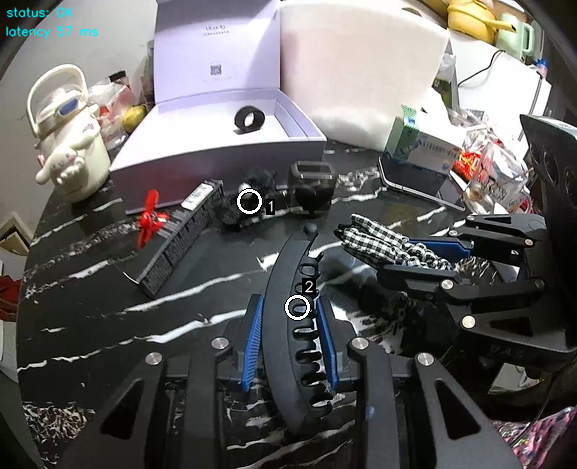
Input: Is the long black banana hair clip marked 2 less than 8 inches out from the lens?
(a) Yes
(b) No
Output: a
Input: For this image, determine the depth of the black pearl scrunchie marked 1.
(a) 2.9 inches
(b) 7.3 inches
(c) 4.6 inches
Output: b
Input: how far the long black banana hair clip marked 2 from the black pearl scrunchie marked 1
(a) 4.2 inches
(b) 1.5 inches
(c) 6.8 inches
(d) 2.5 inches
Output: a
